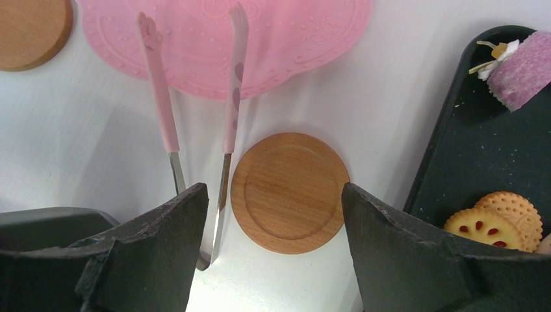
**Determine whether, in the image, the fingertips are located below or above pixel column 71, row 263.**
above

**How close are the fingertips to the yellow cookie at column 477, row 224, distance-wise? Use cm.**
15.3

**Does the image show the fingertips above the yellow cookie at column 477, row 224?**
yes

